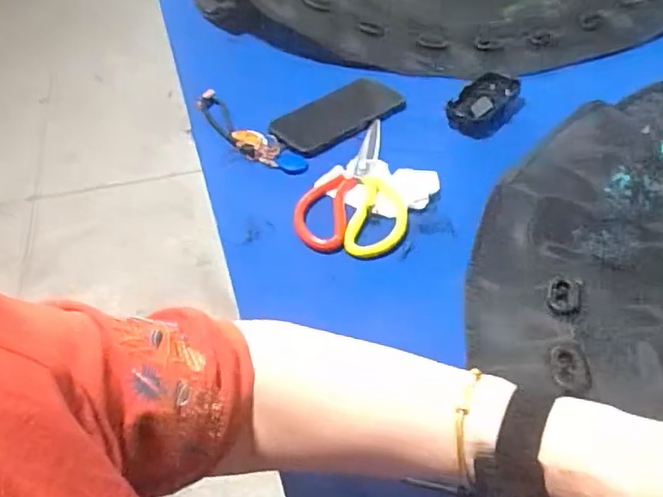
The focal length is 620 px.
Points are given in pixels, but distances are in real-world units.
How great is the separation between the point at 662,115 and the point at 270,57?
51.0cm

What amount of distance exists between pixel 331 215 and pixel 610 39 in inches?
20.61

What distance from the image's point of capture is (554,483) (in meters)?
0.309

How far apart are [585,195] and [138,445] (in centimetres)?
49.9

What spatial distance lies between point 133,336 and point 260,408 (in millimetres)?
96

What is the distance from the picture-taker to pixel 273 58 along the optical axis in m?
0.886

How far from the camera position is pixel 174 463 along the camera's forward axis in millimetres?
321

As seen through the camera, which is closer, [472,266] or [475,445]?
[475,445]

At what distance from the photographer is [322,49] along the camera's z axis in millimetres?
859

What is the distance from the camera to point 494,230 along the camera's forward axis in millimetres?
600

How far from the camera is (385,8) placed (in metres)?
0.908

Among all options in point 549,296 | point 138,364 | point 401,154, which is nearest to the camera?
point 138,364

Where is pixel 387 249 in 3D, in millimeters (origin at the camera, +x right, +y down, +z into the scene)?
(54, 1, 597)

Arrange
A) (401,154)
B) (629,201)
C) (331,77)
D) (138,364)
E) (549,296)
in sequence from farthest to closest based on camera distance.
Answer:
(331,77), (401,154), (629,201), (549,296), (138,364)

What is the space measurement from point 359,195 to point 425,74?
0.276 m

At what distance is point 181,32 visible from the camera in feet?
3.259

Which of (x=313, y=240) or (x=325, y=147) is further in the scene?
(x=325, y=147)

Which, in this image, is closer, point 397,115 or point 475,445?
point 475,445

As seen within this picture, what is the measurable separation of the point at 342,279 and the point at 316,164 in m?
0.154

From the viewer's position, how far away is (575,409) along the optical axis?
326 mm

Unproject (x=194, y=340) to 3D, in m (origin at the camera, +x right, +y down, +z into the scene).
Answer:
(-0.080, 0.054, 0.356)

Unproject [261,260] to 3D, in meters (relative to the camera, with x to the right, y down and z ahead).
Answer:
(-0.074, 0.013, 0.648)

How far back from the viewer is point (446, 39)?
88.5 centimetres
